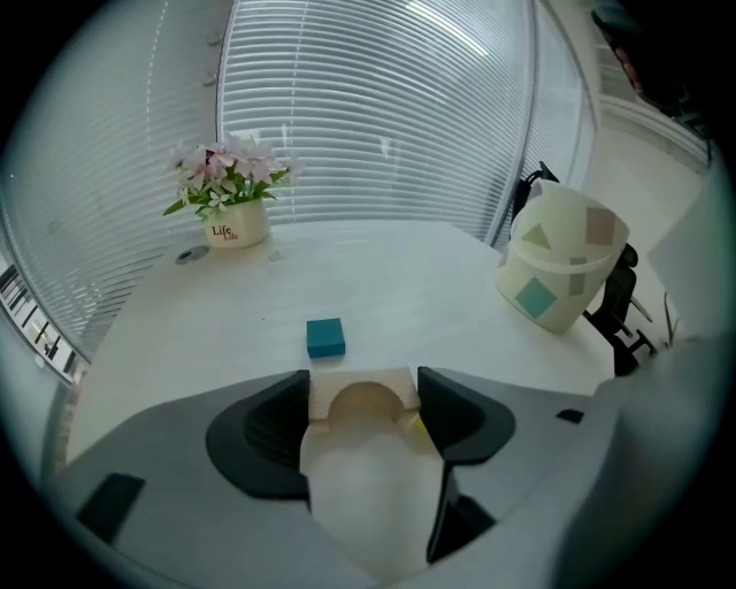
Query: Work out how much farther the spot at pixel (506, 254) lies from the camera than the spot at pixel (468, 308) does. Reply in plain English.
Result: by 1.5 in
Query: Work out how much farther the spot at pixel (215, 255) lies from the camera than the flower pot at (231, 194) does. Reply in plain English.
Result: by 1.7 in
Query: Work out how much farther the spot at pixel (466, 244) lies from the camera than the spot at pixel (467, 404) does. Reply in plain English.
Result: by 14.2 in
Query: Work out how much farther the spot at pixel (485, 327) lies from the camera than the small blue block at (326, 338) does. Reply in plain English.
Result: by 1.9 in
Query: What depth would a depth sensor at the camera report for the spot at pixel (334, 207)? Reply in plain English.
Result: The spot at pixel (334, 207) sits about 16.2 in away.
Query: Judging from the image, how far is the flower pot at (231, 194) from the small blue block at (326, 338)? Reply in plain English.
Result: About 10.3 in apart.
